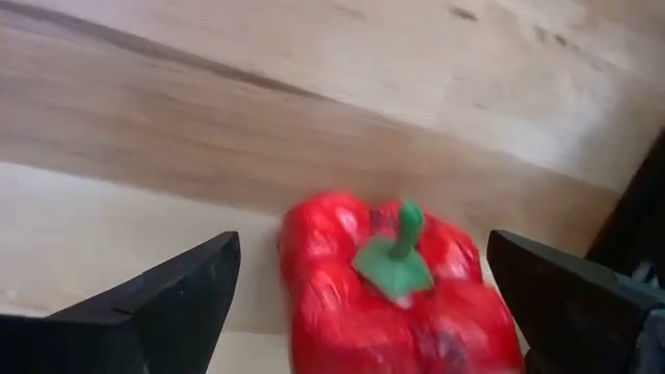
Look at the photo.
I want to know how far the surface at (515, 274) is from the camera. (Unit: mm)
about 93 mm

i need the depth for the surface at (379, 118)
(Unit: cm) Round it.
about 13 cm

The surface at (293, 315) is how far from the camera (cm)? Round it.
about 10 cm

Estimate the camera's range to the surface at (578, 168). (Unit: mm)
about 157 mm

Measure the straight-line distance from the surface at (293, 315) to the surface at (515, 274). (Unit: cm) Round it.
about 6 cm

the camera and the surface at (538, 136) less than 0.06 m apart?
nope

